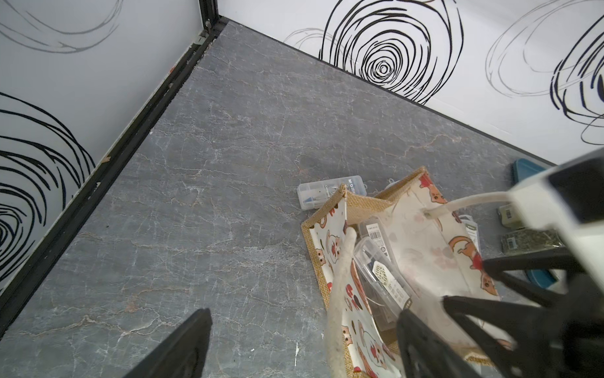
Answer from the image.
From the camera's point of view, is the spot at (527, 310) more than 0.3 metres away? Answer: No
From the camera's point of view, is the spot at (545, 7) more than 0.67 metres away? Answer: No
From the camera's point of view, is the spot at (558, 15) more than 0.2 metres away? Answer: Yes
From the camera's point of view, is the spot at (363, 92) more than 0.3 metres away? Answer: Yes
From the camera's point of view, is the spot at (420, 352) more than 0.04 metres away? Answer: Yes
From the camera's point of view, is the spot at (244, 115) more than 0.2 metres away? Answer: Yes
